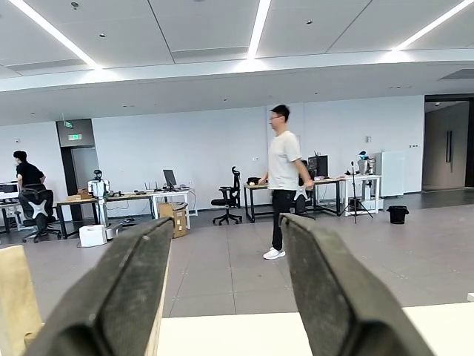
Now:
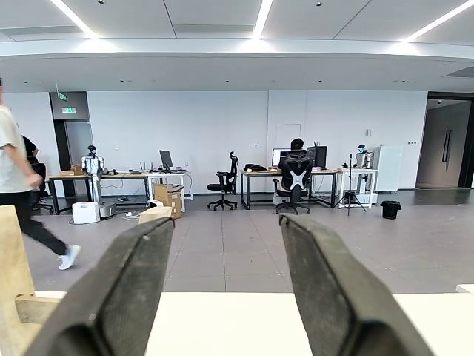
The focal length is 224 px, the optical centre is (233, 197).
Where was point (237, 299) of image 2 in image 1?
[242, 318]
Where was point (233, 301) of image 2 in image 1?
[239, 321]
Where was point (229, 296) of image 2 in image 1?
[234, 316]
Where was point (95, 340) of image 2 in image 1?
on the gripper
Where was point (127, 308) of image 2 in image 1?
on the gripper
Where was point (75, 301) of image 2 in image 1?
on the gripper
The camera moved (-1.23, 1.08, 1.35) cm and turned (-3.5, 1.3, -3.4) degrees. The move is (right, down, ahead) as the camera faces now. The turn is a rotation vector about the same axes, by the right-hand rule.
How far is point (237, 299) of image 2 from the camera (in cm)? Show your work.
Same point in image 1: (242, 318)
Lens distortion: small
Without the rotation = (242, 318) rotated by (3.5, -1.3, 3.4) degrees = (230, 301)
Parallax in x = 230 - 237 = -7 px, too small to triangulate
Depth by eye ≈ 42.0 cm
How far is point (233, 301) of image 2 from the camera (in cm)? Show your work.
Same point in image 1: (239, 321)
Lens distortion: small
Without the rotation = (239, 321) rotated by (3.5, -1.3, 3.4) degrees = (227, 304)
Parallax in x = 227 - 233 = -6 px, too small to triangulate
Depth by eye ≈ 41.4 cm
